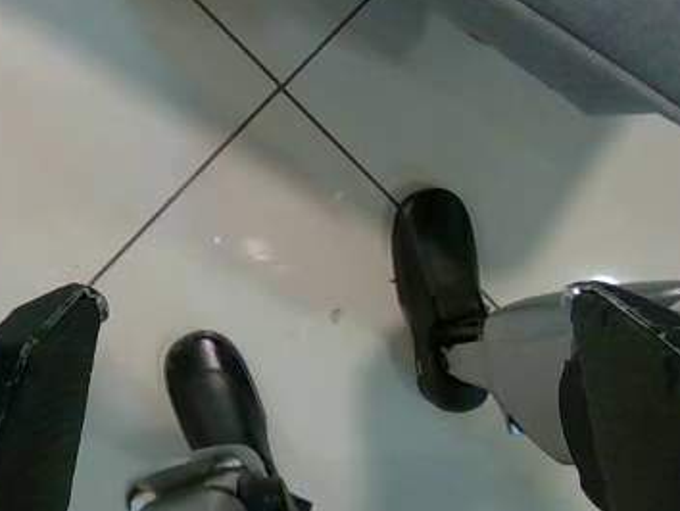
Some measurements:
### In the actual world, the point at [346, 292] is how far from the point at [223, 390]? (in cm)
roughly 13.9 centimeters

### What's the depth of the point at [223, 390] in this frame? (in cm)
roughly 65.5 centimeters

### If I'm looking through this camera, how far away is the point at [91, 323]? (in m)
roughly 0.109 meters

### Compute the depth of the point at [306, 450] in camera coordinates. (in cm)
roughly 72.0 centimeters

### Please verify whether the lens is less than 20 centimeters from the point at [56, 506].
yep

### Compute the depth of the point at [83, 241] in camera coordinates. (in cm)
roughly 63.7 centimeters

